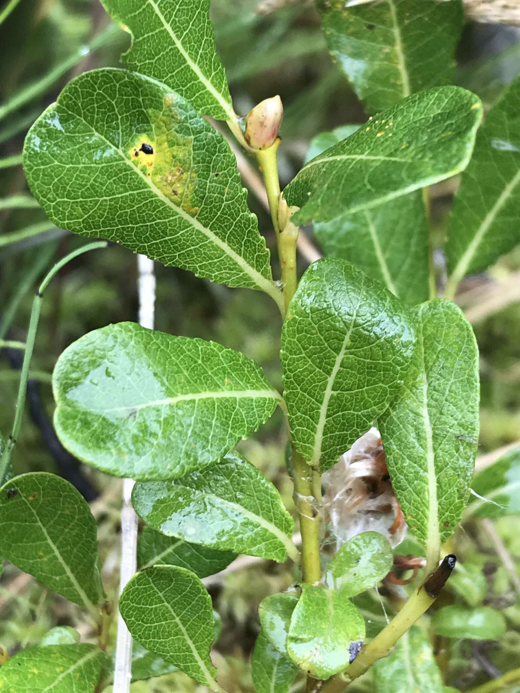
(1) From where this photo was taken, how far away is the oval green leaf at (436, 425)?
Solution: 86 millimeters
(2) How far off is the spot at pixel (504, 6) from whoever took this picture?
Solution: 108 millimeters
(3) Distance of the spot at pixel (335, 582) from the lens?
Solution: 86 millimeters
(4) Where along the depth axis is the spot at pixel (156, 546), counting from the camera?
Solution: 95 millimeters
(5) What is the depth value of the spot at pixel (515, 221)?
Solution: 106 millimeters
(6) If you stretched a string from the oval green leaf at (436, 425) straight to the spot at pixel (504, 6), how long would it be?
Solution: 63 millimeters
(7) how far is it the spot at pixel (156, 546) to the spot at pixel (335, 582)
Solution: 23 millimeters
